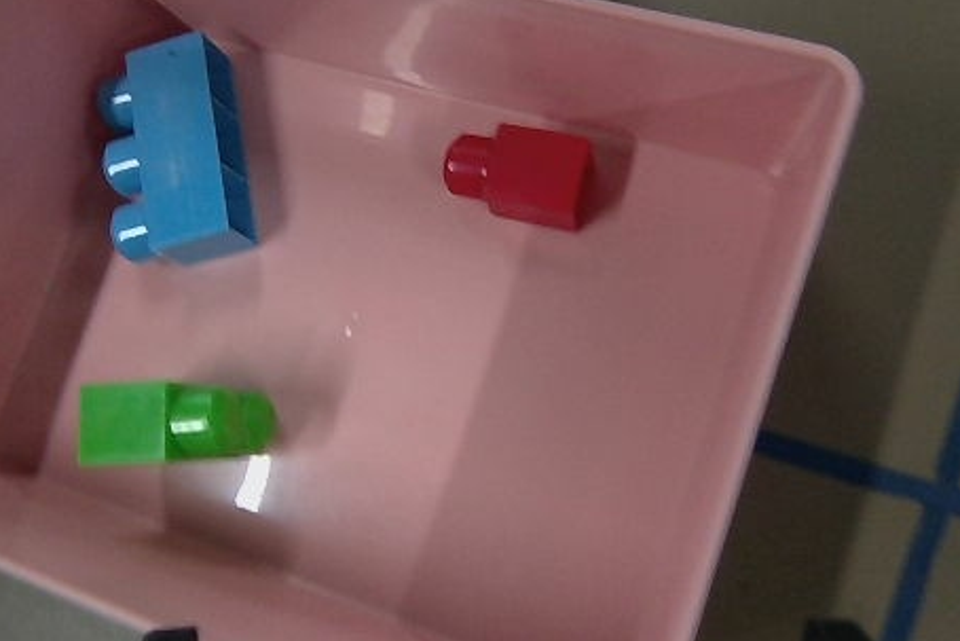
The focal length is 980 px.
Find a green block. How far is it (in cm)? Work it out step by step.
Location: (134, 424)
Opposite edges: (81, 423), (275, 423)
Apparent span = 275 - 81 = 194 px
True span ≈ 8.0 cm
Distance = focal length * true span / apparent span = 980 * 8.0 / 194 = 40.4 cm
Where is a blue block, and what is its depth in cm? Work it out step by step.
Location: (180, 155)
Opposite edges: (155, 45), (187, 261)
Apparent span = sqrt((187 - 155)^2 + (261 - 45)^2) = 218 px
True span ≈ 9.7 cm
Distance = focal length * true span / apparent span = 980 * 9.7 / 218 = 43.6 cm
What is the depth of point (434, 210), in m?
0.428
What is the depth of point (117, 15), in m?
0.470
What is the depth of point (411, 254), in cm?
42.7
